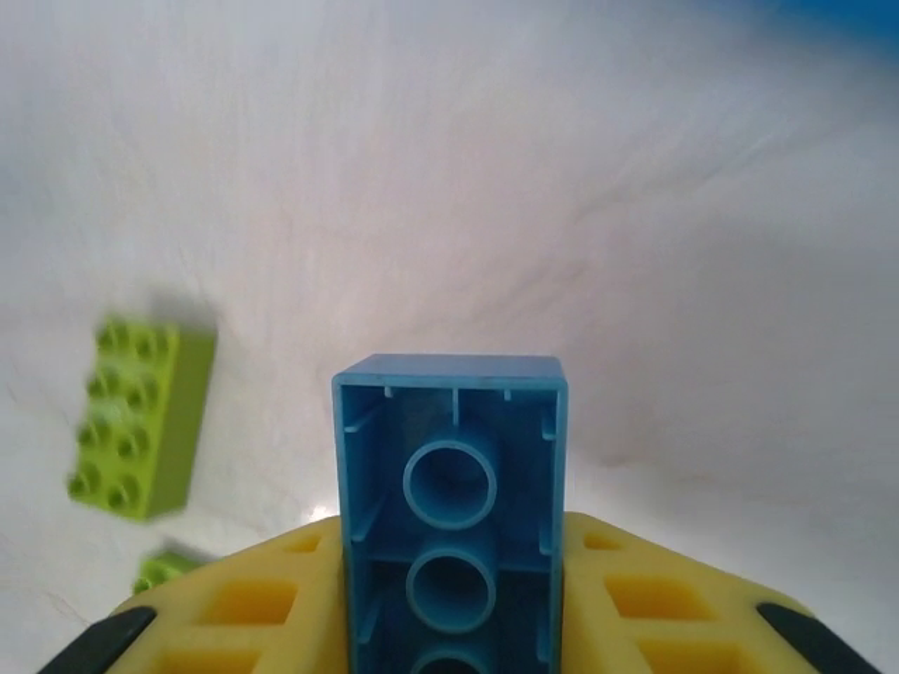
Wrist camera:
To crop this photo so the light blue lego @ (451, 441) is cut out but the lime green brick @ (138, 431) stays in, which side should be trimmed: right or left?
right
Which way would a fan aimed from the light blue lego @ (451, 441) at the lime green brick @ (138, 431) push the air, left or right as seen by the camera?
left
